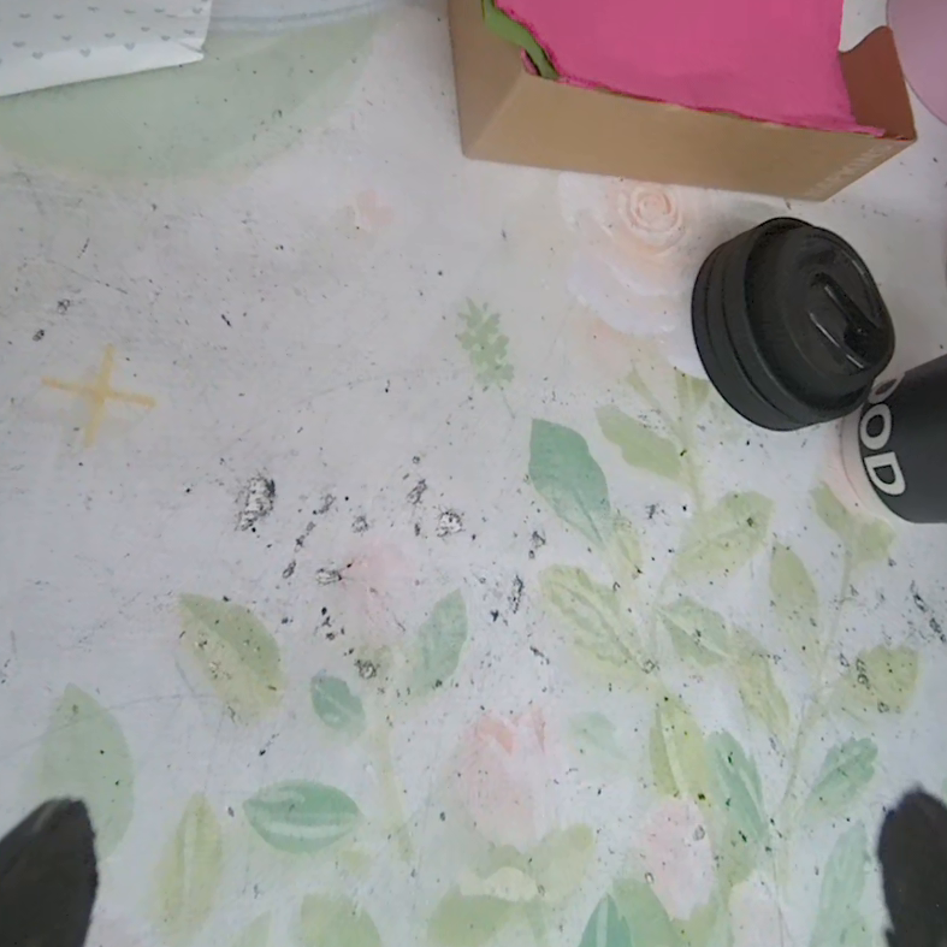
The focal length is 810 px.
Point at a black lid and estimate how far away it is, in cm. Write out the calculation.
Position in the image: (789, 320)
Endpoints: (747, 231), (831, 420)
Size in the image = sqrt((831 - 747)^2 + (420 - 231)^2) = 207 px
Physical size ≈ 8.6 cm
Distance = focal length * physical size / size in the image = 810 * 8.6 / 207 = 33.7 cm
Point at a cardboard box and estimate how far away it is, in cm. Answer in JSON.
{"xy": [525, 120], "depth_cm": 31.6}
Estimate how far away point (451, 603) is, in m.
0.292
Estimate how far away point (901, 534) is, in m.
0.397
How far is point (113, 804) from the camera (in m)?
0.235
